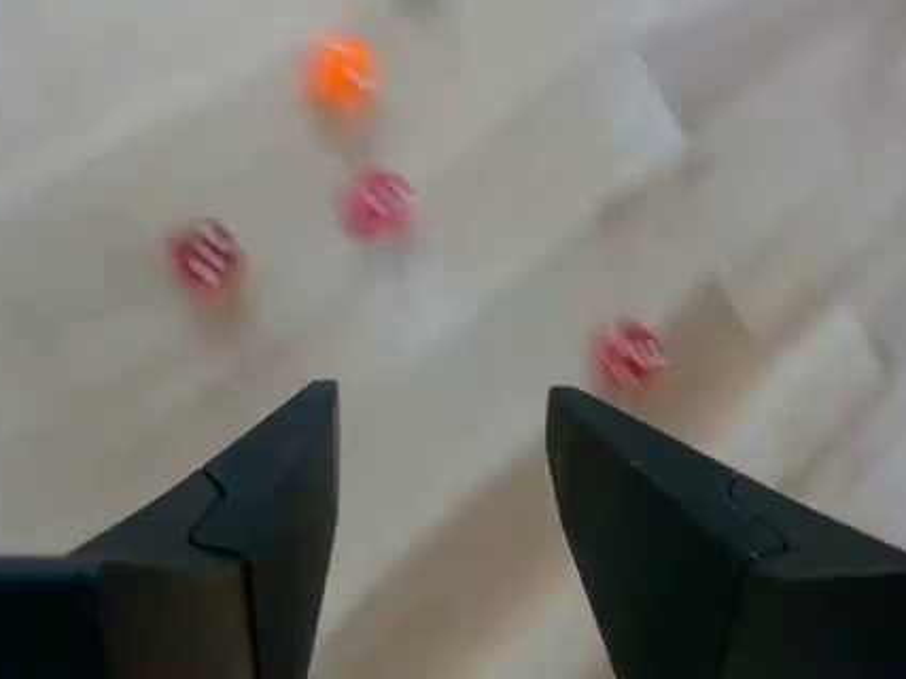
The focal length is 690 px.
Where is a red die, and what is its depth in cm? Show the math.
Position in the image: (378, 200)
Edge pixels: (344, 204), (412, 204)
Size in the image = 412 - 344 = 68 px
Physical size: about 2.0 cm
Distance from the camera = focal length * physical size / size in the image = 690 * 2.0 / 68 = 20.3 cm
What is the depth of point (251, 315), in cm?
18.2
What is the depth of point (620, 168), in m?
0.226
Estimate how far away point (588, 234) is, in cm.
22.0
